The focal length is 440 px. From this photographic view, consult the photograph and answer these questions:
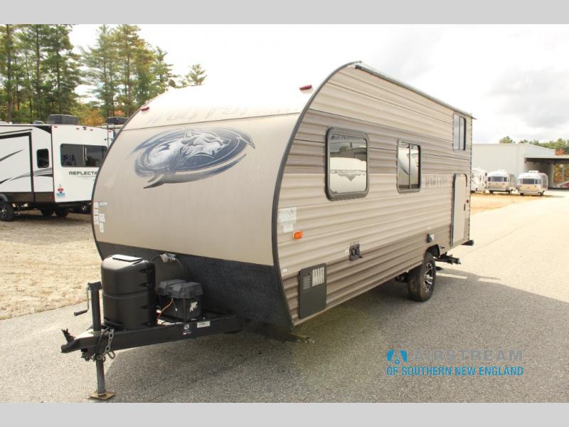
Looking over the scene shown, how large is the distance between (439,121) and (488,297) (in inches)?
114

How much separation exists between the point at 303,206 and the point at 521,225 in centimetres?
1535

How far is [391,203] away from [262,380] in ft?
8.76

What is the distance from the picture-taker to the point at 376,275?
5.20 meters

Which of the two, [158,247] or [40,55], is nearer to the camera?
[158,247]

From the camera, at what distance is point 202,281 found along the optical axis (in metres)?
4.17

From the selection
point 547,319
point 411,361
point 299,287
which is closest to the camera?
point 299,287

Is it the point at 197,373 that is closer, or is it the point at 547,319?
the point at 197,373

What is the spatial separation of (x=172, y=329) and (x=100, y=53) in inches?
1689

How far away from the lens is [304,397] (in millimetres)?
3807

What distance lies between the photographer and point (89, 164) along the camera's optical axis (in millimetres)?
13859

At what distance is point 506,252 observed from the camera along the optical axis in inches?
427

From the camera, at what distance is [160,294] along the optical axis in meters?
4.08

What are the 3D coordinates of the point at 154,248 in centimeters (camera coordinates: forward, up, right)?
(453, -36, -134)

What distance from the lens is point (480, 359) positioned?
4.64 m

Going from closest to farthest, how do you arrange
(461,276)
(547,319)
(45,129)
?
(547,319)
(461,276)
(45,129)

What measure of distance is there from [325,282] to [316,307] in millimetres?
271

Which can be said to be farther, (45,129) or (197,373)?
(45,129)

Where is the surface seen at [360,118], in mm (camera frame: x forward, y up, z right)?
(4750, 1029, 828)

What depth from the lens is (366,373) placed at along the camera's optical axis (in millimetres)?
4285

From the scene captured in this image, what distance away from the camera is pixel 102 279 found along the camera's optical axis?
382 cm

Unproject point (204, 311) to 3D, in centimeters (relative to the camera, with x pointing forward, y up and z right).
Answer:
(430, -96, -78)

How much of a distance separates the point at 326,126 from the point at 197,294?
6.43 feet
